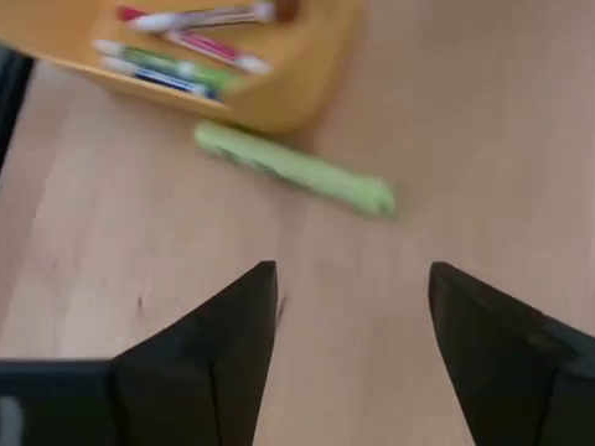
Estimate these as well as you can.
1. Does dragging the yellow bin located at (50, 29) rightward take it away from the middle of the image?
no
2. If the robot was trying to centre the yellow bin located at (50, 29), did its aim overshoot to the right?
yes
